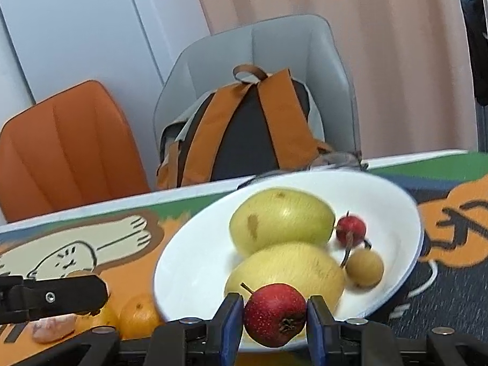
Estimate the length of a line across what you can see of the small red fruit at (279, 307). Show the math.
True size ≈ 2.3 cm
Edges: (250, 337), (297, 291)
Apparent size = √((297 - 250)² + (337 - 291)²) = 66 px
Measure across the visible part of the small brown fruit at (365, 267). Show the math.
True size ≈ 2.8 cm
Edges: (354, 286), (375, 251)
Apparent size = √((375 - 354)² + (286 - 251)²) = 41 px
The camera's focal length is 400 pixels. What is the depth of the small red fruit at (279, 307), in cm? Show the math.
Depth = focal length × true size / apparent size = 400 × 2.3 / 66 = 13.9 cm
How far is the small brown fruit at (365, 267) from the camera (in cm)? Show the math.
Depth = focal length × true size / apparent size = 400 × 2.8 / 41 = 27.3 cm
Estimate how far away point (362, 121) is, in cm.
149.6
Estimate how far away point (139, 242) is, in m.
0.435
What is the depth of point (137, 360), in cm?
8.8
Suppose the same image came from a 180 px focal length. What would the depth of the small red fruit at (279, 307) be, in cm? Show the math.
Depth = focal length × true size / apparent size = 180 × 2.3 / 66 = 6.3 cm
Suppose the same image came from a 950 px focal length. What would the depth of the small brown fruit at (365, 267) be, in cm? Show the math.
Depth = focal length × true size / apparent size = 950 × 2.8 / 41 = 64.9 cm
